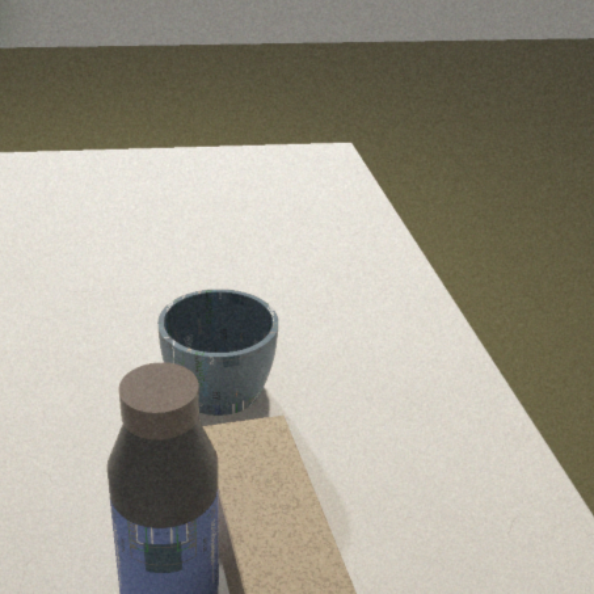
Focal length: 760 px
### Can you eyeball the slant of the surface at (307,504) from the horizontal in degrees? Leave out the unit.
0

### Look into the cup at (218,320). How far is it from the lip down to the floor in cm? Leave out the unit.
5

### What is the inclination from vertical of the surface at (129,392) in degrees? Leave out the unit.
89

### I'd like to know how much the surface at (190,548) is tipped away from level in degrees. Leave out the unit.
90

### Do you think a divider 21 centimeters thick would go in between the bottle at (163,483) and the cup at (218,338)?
no

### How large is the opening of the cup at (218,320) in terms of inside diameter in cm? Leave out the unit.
7

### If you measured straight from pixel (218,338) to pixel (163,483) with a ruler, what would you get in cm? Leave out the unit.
22

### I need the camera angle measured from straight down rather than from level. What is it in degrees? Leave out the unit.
58

